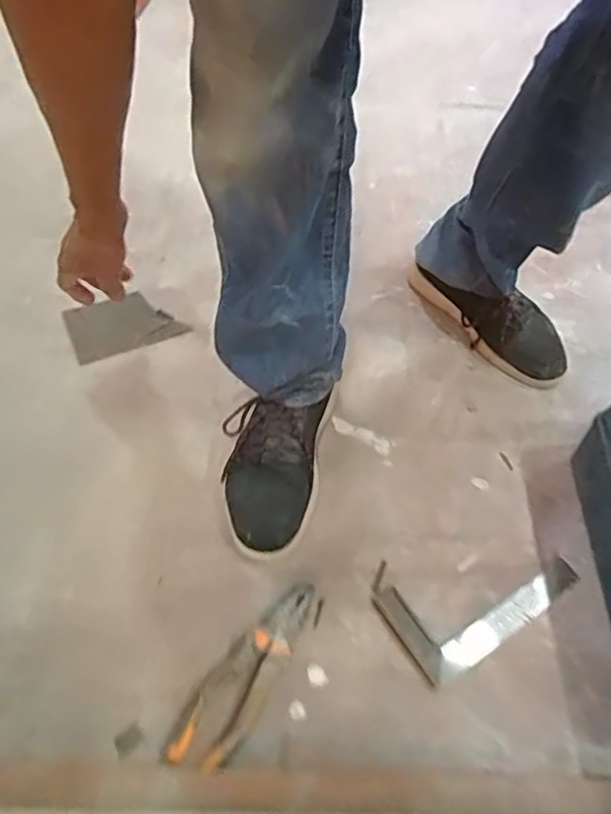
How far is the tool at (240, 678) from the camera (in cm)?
58.0
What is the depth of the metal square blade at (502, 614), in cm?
63.2
